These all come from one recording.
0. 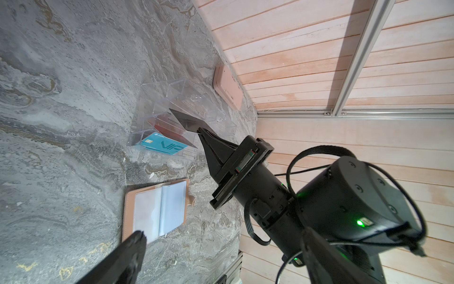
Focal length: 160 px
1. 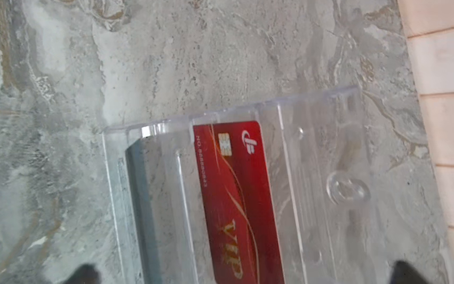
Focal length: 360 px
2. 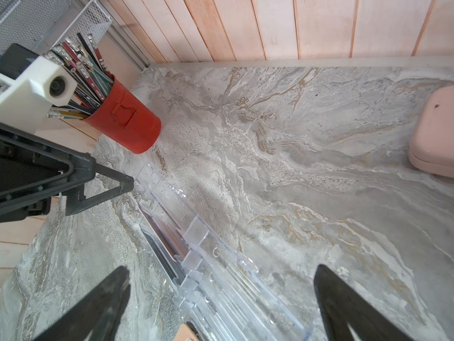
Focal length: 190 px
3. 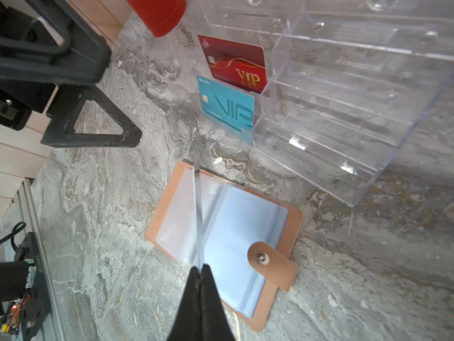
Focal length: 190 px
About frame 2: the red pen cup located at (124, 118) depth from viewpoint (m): 0.34
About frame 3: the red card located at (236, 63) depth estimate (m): 0.20
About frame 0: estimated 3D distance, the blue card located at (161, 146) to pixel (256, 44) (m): 0.42
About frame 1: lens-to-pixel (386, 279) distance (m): 0.33
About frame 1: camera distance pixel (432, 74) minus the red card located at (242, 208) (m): 0.20
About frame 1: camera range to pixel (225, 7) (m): 0.24
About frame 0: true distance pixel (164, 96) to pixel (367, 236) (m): 0.33
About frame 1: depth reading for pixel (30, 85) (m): 0.19
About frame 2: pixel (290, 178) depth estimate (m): 0.24
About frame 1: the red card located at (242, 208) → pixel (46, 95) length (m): 0.12
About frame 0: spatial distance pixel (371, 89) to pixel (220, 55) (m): 0.58
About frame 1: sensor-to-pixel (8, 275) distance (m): 0.19
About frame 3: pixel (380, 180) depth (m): 0.17
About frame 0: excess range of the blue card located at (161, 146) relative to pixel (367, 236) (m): 0.15
